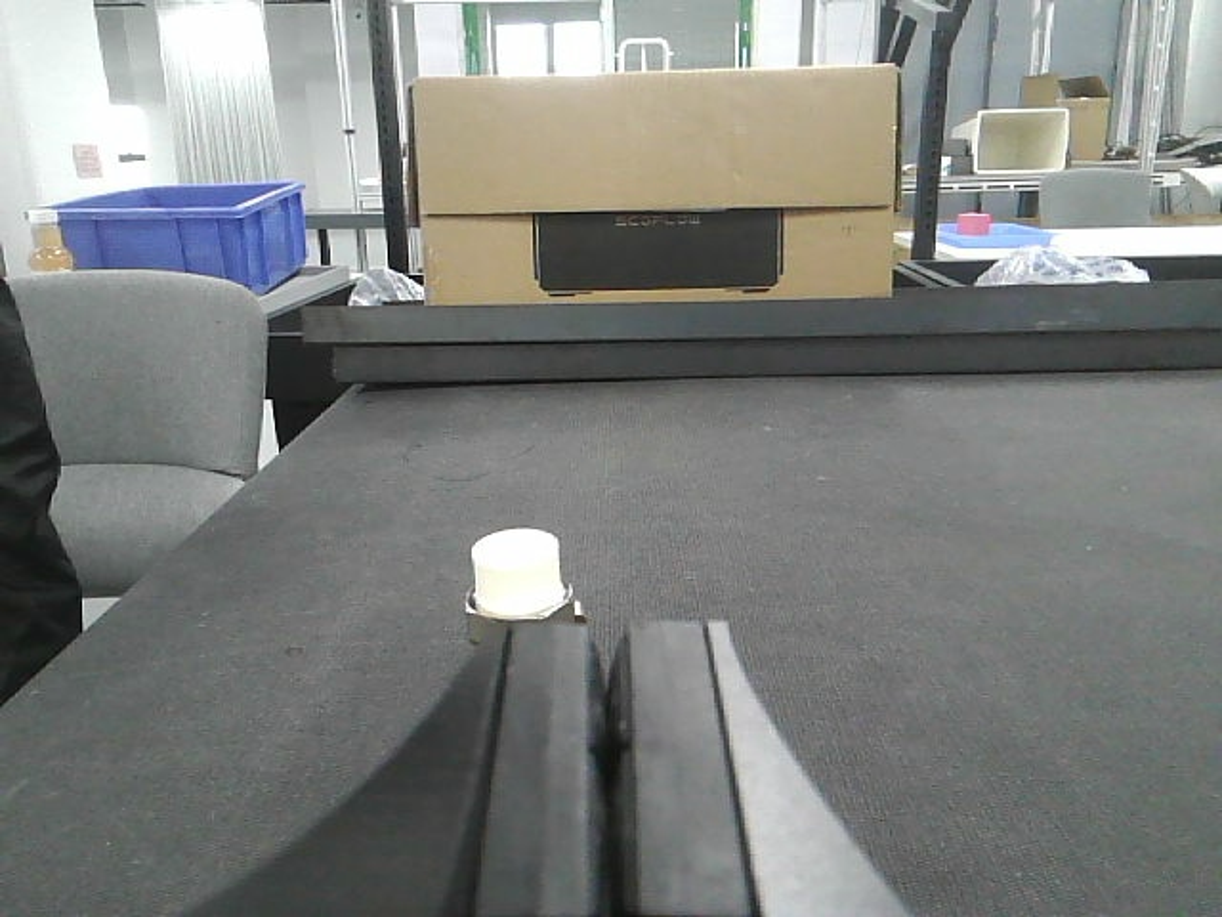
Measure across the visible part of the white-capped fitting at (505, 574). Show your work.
Real size ≈ 3.3 cm
Endpoints: (472, 574), (562, 574)
Size in the image = 562 - 472 = 90 px
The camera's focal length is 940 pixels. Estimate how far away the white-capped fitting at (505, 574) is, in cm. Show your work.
Depth = focal length * real size / size in the image = 940 * 3.3 / 90 = 34.5 cm
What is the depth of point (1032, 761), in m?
0.363
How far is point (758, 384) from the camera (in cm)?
88.1
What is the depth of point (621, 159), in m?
0.871
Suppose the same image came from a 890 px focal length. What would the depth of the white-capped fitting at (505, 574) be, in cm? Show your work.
Depth = focal length * real size / size in the image = 890 * 3.3 / 90 = 32.6 cm
